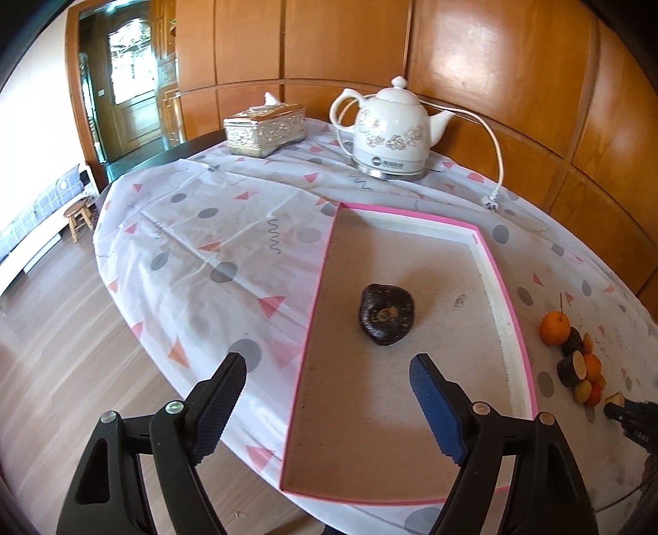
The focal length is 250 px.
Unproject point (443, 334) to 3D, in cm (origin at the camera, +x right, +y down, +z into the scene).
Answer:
(10.7, 4.4, 21.2)

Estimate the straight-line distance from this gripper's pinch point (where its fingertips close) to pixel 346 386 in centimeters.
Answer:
6.5

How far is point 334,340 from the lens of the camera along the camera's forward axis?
20.6 centimetres

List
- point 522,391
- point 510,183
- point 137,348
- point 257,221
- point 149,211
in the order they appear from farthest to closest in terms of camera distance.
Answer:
point 510,183, point 149,211, point 257,221, point 137,348, point 522,391

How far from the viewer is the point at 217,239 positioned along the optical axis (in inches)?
11.51

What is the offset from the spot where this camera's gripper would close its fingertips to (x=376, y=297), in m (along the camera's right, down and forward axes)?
(0.039, -0.026, 0.068)

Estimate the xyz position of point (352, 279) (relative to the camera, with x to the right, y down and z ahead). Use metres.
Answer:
(0.025, -0.008, 0.252)

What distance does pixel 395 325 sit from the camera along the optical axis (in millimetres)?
192

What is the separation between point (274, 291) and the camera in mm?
240

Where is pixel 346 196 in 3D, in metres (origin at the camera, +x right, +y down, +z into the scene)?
(0.028, -0.136, 0.363)

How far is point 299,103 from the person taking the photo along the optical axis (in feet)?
1.944

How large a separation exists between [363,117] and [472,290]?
0.344m

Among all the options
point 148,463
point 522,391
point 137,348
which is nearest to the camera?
point 148,463

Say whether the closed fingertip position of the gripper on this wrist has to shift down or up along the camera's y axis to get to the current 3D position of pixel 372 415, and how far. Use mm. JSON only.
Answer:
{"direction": "down", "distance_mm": 58}

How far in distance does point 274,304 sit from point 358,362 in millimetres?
93

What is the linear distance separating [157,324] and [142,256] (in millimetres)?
115

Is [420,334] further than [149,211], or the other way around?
[149,211]

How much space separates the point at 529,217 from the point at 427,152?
253 millimetres

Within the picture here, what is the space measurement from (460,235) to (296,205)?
0.752 feet

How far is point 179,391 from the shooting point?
200 millimetres

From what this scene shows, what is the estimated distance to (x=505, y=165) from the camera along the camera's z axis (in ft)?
1.273

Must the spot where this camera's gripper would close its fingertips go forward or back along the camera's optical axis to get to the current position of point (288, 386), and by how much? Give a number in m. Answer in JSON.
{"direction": "forward", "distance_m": 0.051}

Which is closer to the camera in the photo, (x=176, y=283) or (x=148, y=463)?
(x=148, y=463)

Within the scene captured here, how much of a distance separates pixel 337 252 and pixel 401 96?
1.061ft

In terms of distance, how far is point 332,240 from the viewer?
27.4 cm

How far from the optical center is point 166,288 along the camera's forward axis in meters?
0.239

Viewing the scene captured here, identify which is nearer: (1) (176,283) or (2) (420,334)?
(2) (420,334)
